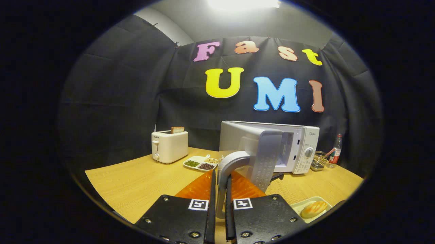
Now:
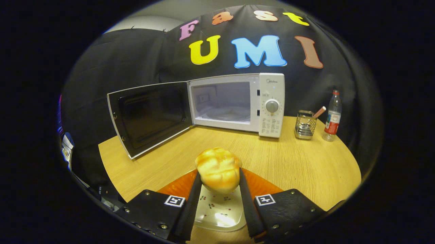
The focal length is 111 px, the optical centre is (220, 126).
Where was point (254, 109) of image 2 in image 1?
[292, 155]
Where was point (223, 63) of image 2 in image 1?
[240, 100]
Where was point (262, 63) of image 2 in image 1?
[280, 108]
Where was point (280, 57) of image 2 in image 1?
[296, 103]
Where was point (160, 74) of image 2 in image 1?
[162, 94]
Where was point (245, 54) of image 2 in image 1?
[266, 96]
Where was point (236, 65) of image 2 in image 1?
[255, 107]
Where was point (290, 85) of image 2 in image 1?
hidden
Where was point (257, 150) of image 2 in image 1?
[300, 187]
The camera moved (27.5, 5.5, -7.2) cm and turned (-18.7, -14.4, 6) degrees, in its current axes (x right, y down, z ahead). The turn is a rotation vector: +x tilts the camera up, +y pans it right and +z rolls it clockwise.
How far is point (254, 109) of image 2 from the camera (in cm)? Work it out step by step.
Match in image 1: (292, 155)
Lens distortion: too large to triangulate
Depth ~ 38.6 cm
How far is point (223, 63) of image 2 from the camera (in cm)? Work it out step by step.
Match in image 1: (240, 100)
Lens distortion: too large to triangulate
Depth ~ 67.4 cm
